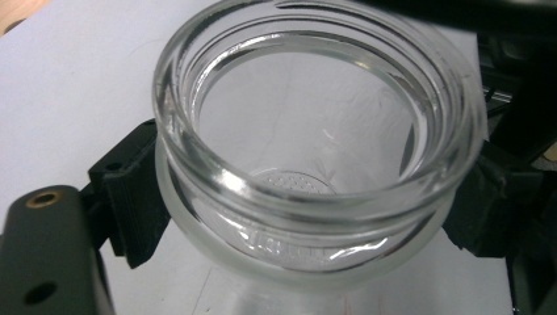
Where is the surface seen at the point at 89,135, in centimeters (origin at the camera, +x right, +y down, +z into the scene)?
(-16.0, -1.9, 24.1)

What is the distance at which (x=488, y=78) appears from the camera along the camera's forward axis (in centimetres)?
35.2

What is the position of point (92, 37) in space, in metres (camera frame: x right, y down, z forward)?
(-0.202, -0.131, 0.307)

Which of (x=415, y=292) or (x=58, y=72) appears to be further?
(x=58, y=72)

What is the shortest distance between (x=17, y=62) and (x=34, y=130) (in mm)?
96

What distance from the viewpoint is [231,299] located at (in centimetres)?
18.3

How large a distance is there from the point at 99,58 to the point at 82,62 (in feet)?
0.053

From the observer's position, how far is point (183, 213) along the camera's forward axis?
0.082 meters

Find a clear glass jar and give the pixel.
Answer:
[315,150]

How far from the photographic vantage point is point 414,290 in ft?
0.634

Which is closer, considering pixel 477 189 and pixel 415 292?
pixel 477 189

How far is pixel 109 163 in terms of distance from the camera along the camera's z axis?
3.00 inches

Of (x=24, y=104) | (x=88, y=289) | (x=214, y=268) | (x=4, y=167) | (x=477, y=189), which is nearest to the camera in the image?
(x=88, y=289)

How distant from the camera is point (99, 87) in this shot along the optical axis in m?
0.270

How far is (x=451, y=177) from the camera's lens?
0.080 metres

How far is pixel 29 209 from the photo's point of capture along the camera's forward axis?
66 mm

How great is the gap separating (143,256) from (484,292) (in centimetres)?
22.3
